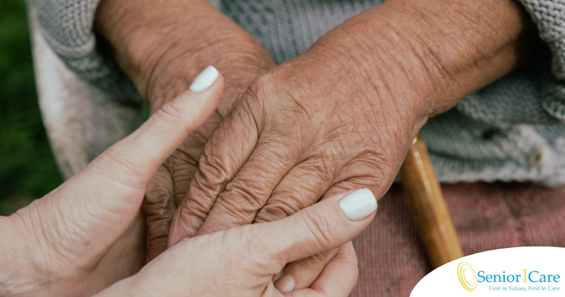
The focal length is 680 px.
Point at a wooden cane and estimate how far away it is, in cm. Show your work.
Position in the image: (429, 206)
Edges: (413, 140), (446, 262)
Apparent size = √((446 − 413)² + (262 − 140)²) = 126 px
Actual size ≈ 8.5 cm
Distance from the camera = focal length × actual size ÷ apparent size = 680 × 8.5 ÷ 126 = 45.9 cm
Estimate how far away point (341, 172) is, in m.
0.400
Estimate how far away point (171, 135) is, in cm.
37.9
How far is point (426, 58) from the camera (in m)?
0.418
